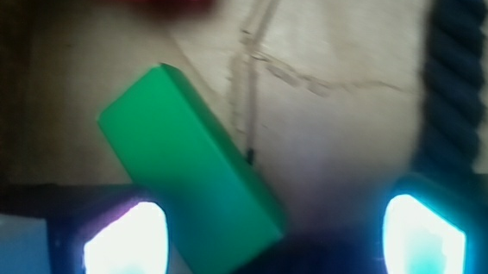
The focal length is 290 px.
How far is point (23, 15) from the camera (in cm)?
10.0
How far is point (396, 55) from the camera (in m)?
0.10
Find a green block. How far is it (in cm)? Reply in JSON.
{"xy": [171, 144], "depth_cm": 8.1}
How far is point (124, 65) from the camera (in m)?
0.10
